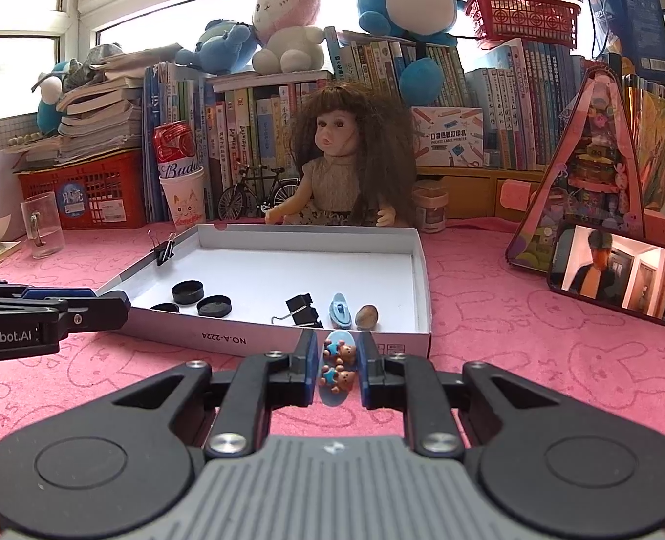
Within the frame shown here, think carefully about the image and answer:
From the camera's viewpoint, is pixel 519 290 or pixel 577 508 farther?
pixel 519 290

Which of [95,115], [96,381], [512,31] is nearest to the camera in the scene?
[96,381]

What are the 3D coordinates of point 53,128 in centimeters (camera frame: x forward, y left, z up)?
(58.7, 62.2, 30.5)

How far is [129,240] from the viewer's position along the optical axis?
55.6cm

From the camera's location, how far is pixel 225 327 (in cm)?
26.4

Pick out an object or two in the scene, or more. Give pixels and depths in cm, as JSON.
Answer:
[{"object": "blue clip", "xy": [340, 312], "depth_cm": 32.2}, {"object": "box", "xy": [243, 338], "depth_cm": 26.6}, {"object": "brown nut-like ball", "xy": [367, 316], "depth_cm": 30.5}]

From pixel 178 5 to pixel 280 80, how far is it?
45.6cm

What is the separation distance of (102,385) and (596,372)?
389mm

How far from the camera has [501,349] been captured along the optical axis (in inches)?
10.70

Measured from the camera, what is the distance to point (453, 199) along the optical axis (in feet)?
1.83

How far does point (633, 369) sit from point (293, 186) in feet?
1.80

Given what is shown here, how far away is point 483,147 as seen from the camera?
0.53 metres

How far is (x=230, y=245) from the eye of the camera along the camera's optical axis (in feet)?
1.61

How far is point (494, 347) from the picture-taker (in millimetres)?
275

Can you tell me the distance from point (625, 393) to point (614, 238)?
7.06 inches

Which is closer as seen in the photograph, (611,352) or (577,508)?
(577,508)

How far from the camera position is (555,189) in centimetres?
34.7

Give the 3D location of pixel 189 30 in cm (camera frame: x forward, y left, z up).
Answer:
(68.6, 34.6, 57.1)
